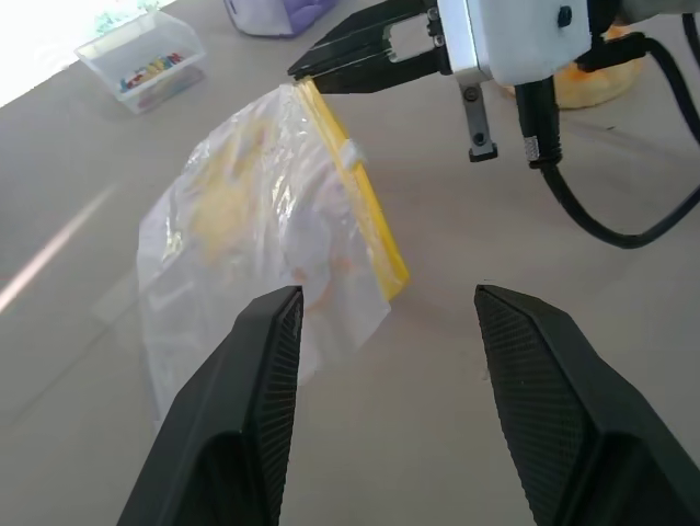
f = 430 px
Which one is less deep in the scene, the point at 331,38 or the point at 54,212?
point at 331,38
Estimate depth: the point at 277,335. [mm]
74
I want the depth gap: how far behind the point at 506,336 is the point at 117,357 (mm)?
156
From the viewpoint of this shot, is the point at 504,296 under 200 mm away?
yep
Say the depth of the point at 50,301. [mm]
283
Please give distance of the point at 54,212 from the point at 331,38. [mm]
288
